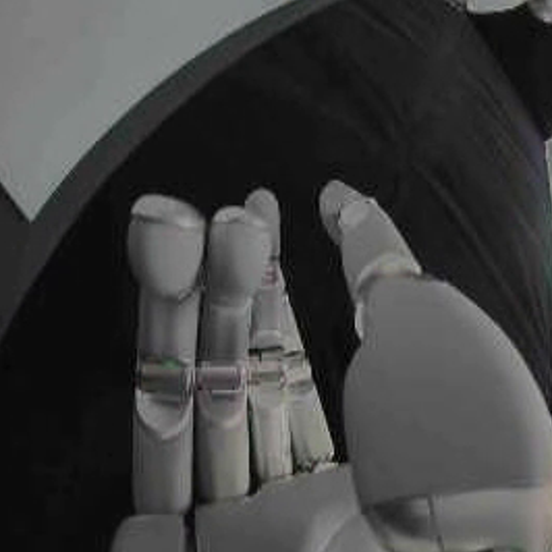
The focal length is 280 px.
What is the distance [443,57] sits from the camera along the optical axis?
118.4 cm

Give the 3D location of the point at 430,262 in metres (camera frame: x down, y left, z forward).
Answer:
(-0.042, -0.495, 0.803)

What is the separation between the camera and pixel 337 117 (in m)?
0.793

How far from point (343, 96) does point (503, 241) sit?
0.927 m

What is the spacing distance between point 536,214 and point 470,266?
106.7 centimetres

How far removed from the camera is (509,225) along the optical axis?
3.515 feet

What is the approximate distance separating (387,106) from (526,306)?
1026mm

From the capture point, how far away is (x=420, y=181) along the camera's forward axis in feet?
2.866

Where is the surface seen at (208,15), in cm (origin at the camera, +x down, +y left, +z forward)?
(-15.0, 5.6, 17.2)

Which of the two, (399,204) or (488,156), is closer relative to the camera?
(399,204)

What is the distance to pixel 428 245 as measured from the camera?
821 mm

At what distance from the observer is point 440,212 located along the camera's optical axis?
880 mm

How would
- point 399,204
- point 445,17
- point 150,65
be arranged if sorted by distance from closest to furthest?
point 150,65
point 399,204
point 445,17

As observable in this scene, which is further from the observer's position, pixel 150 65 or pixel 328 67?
pixel 328 67

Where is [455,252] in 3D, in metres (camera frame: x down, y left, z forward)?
(-0.081, -0.642, 0.863)

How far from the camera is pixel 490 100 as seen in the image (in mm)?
1333

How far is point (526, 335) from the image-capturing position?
93.4 centimetres

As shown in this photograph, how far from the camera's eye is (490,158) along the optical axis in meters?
1.134

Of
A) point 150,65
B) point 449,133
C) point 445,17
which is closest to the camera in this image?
point 150,65

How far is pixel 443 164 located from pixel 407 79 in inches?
13.36

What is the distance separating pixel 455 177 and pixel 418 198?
294 millimetres

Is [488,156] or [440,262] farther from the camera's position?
[488,156]

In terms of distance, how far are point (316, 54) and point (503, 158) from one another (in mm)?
1233
